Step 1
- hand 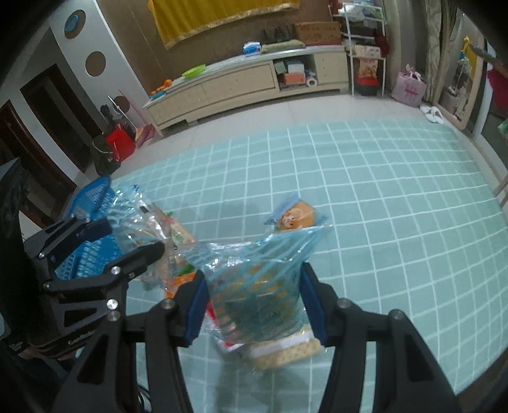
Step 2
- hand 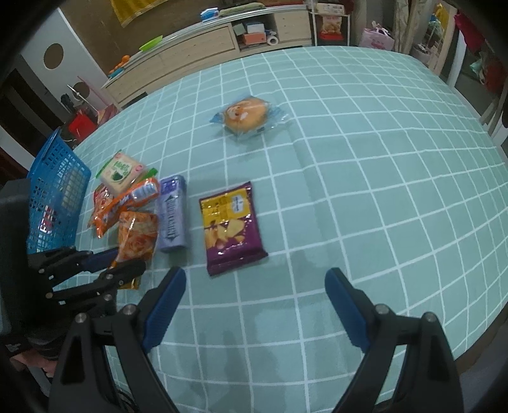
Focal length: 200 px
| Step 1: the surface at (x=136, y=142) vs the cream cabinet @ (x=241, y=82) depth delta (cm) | 38.7 |
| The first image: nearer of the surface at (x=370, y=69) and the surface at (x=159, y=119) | surface at (x=370, y=69) |
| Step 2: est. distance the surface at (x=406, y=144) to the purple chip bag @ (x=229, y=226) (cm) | 21.4 |
